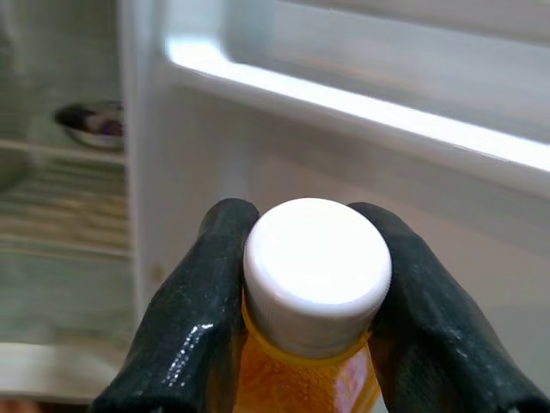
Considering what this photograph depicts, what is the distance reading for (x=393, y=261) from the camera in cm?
6.8

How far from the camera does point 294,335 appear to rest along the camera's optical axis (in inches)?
2.50

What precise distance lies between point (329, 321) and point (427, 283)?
19 mm

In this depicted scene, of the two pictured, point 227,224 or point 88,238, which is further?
point 88,238

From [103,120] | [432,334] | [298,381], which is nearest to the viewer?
[432,334]

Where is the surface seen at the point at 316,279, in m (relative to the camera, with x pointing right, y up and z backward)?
(0.007, -0.014, -0.062)

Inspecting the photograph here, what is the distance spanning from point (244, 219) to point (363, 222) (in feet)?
0.09

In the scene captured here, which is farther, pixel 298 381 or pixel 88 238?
pixel 88 238

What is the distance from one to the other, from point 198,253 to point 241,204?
2.1 centimetres

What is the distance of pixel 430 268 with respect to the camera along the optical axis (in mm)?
64

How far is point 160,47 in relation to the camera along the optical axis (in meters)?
0.17

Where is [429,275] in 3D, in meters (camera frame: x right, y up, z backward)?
(0.028, -0.013, -0.063)

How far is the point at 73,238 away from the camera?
520 millimetres

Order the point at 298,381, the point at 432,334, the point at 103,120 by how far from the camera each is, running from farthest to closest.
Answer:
the point at 103,120 → the point at 298,381 → the point at 432,334

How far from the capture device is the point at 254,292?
0.210 ft

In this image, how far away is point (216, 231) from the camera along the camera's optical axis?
73 mm

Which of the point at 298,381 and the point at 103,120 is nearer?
the point at 298,381

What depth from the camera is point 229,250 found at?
0.223 ft

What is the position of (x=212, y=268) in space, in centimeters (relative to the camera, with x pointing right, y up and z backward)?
(-1.1, -1.2, -6.3)

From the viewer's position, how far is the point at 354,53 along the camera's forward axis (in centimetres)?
16.5

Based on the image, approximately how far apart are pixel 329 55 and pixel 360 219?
0.399 ft
